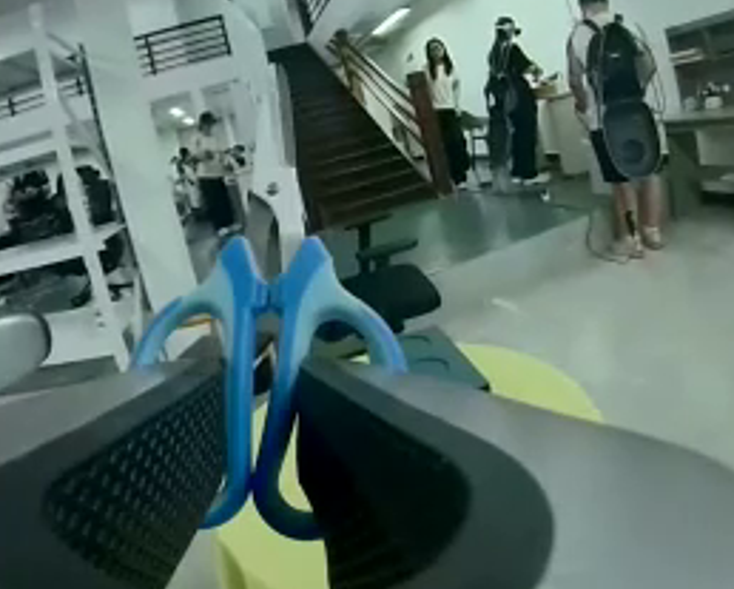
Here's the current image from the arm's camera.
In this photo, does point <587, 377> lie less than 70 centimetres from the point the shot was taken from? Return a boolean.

False

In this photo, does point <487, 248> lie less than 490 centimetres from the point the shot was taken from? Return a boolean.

True

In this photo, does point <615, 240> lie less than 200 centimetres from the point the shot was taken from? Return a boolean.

False

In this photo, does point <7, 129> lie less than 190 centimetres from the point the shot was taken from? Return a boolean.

False

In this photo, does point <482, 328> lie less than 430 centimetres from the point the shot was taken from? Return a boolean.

True

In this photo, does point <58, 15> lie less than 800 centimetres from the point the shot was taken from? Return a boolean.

True

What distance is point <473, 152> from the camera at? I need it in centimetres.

Looks like 417 centimetres.

